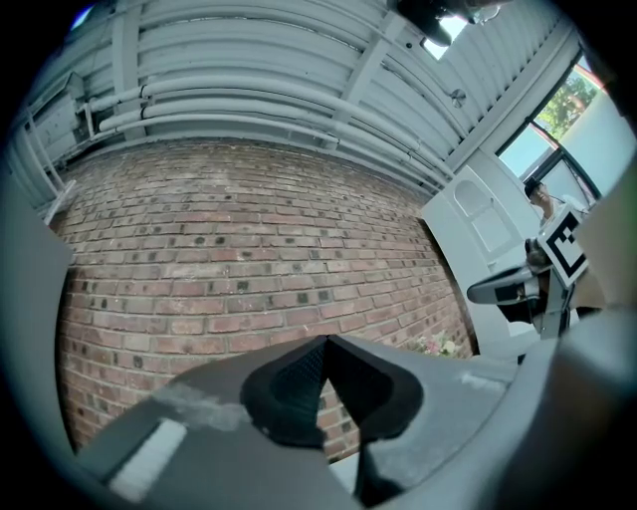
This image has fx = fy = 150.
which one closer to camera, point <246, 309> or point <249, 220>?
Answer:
Point <246, 309>, by the look of it.
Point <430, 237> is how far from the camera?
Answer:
About 43.7 in from the camera.
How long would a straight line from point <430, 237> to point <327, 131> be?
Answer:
~47.7 in
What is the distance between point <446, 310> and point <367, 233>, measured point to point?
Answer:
Estimated: 27.7 in.
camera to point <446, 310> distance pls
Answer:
I'd say 29.8 in.
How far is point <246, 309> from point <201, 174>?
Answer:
approx 28.5 in
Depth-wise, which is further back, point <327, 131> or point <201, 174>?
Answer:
Point <327, 131> is the farther one.
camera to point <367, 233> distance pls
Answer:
That's 31.4 in.
